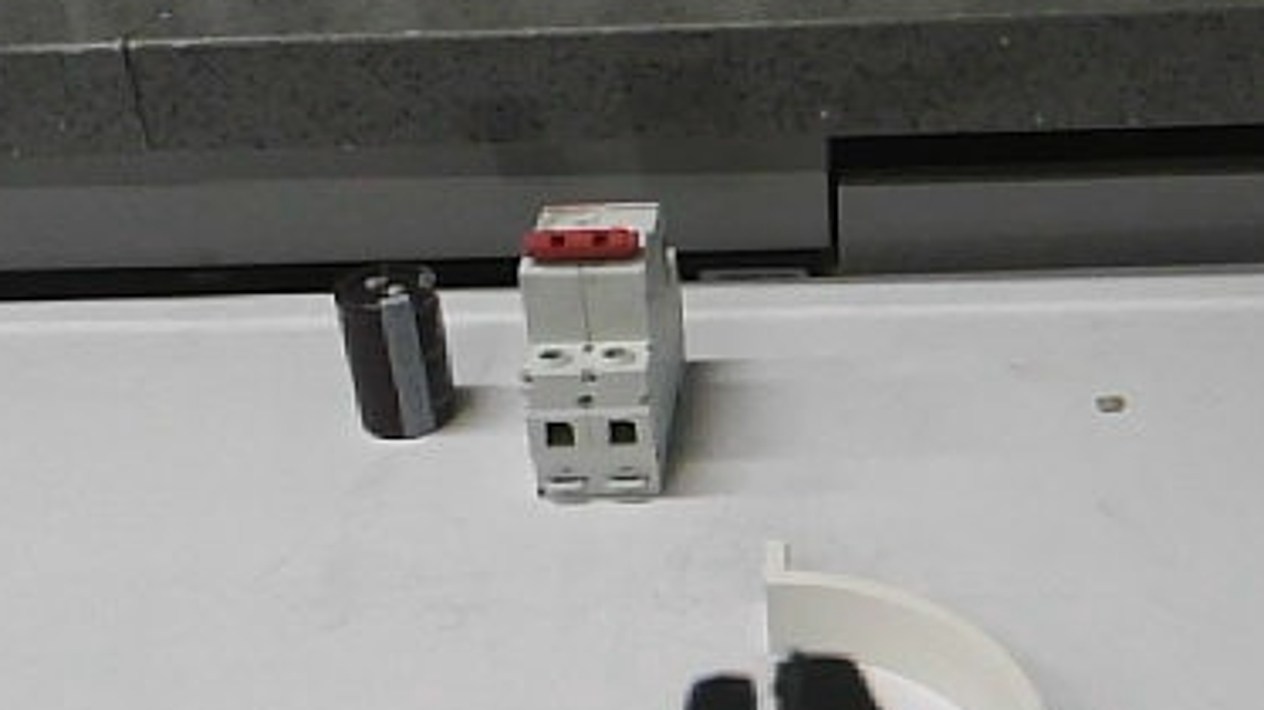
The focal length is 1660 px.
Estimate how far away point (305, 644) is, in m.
0.421
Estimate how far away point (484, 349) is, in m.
0.554
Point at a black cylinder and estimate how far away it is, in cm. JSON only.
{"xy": [386, 299], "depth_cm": 48.8}
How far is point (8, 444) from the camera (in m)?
0.516
